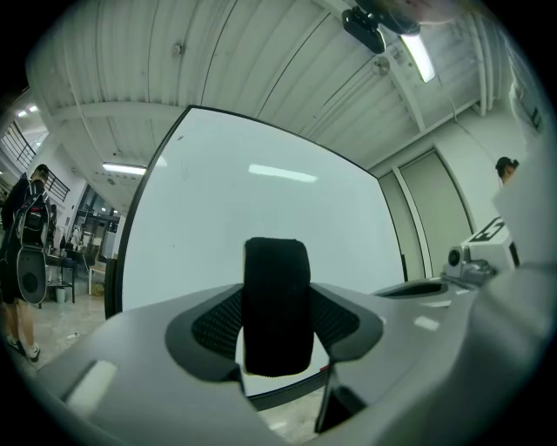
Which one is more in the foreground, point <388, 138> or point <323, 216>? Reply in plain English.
The nearer to the camera, of point <388, 138> and point <323, 216>, is point <323, 216>.
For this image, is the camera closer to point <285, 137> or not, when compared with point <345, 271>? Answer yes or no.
no
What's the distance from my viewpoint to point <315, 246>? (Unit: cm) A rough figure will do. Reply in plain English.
In camera coordinates, point <315, 246> has a depth of 34 cm.
